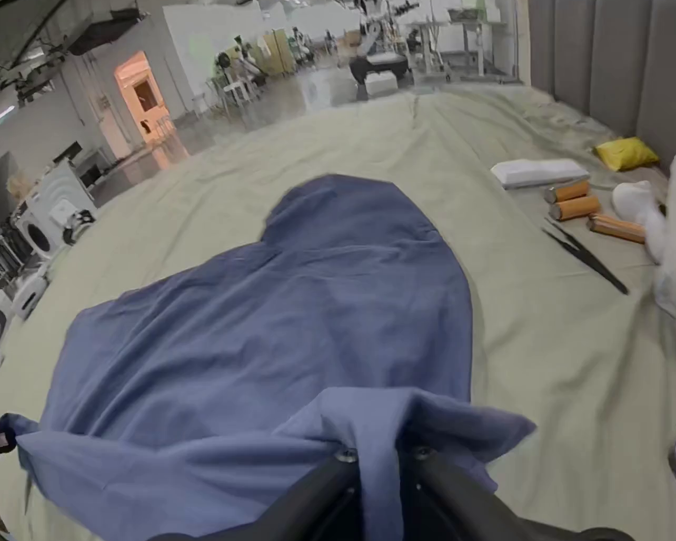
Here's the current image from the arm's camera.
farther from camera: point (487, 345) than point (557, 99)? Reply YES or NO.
NO
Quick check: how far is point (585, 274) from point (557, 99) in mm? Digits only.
655
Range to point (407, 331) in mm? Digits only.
236
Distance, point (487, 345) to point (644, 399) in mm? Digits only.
145
